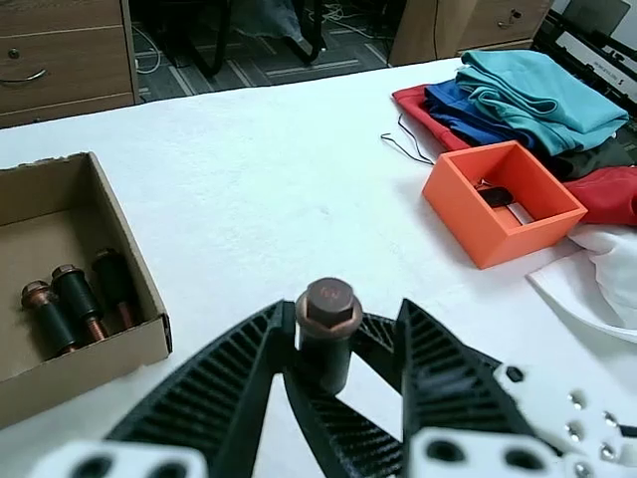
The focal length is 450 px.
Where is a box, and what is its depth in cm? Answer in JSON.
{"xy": [490, 233], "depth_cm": 39.5}
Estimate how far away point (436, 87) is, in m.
0.560
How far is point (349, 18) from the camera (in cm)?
244.3
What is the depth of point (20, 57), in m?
1.199
